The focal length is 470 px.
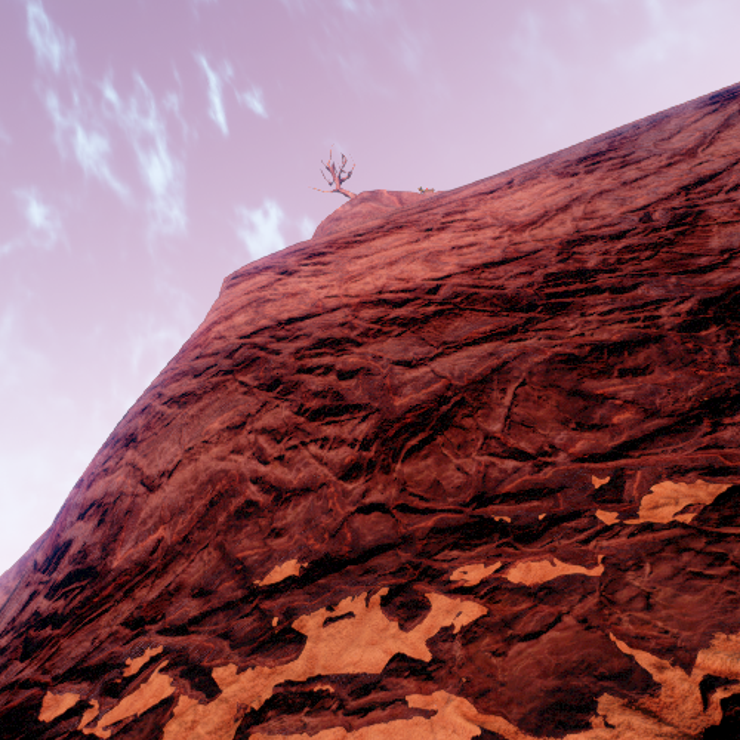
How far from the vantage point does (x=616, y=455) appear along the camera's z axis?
9.51 ft

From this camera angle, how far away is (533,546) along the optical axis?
243 centimetres

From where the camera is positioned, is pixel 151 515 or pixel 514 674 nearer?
pixel 514 674

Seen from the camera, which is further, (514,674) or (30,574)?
(30,574)

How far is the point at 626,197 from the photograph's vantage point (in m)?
7.12

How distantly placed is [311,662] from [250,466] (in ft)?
8.36

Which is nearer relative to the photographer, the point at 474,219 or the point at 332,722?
the point at 332,722

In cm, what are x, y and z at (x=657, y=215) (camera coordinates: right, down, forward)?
(389, -209, 615)

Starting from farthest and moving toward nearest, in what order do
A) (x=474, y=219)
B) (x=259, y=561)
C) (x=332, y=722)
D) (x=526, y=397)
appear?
(x=474, y=219), (x=526, y=397), (x=259, y=561), (x=332, y=722)

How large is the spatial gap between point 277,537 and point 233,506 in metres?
0.82

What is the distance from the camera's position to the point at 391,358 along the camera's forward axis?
16.9 ft

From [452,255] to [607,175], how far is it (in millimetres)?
3368

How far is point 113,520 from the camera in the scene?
16.8 feet

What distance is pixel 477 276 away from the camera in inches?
260

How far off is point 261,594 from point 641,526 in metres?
2.30

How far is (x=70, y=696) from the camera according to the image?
3013 millimetres

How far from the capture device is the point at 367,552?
10.0 ft

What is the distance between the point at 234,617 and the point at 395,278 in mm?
5517

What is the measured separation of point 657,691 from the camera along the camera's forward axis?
139 cm

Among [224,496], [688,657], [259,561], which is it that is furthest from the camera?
[224,496]

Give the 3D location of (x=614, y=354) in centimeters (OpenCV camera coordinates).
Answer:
(201, -13, 376)

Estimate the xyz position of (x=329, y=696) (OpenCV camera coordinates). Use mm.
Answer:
(-164, 1352, 2007)

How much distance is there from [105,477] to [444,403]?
4.41 meters
